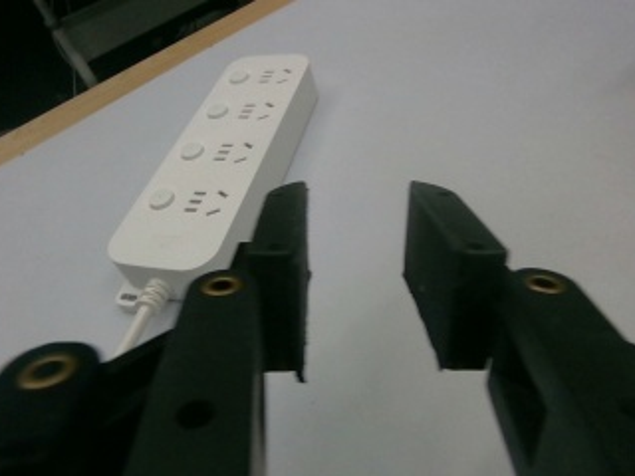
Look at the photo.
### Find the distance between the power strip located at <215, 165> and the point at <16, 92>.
166.6 centimeters

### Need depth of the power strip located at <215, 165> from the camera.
26.4 centimeters

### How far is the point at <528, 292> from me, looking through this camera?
7.3 centimeters

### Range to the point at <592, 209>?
22.4 centimeters

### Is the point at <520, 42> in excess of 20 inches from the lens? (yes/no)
No

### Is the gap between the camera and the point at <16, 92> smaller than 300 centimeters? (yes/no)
Yes

